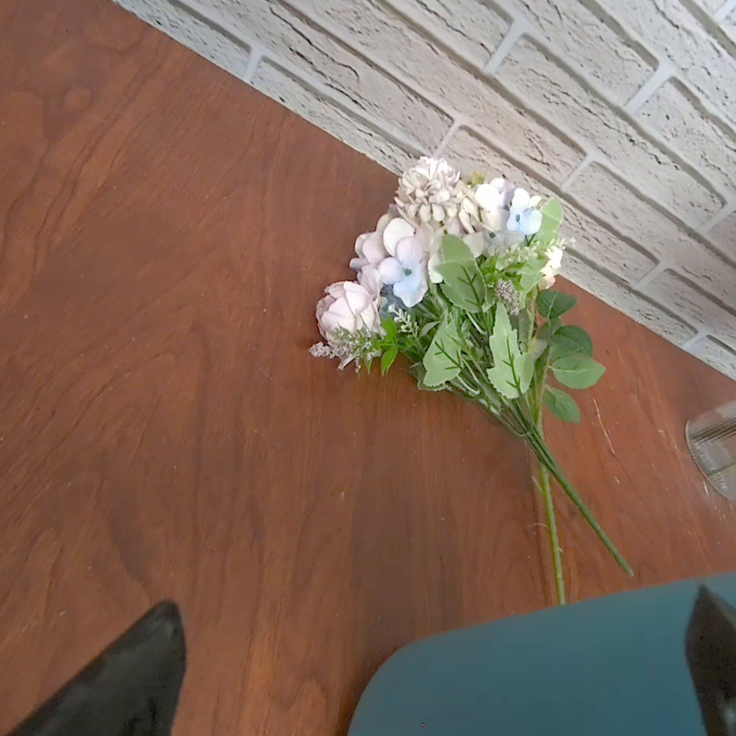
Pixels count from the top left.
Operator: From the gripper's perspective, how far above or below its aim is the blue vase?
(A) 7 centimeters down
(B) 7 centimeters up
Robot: A
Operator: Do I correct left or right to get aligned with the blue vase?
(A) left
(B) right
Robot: B
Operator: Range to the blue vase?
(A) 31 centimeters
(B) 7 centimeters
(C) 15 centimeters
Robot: C
